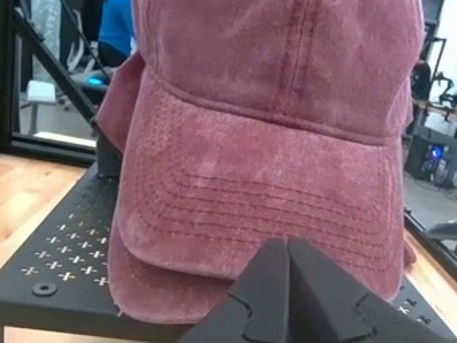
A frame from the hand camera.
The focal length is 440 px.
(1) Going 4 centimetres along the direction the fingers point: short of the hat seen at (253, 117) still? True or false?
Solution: true
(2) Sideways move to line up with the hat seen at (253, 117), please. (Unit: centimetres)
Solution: 0.7 centimetres left
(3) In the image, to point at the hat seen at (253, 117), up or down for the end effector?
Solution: up
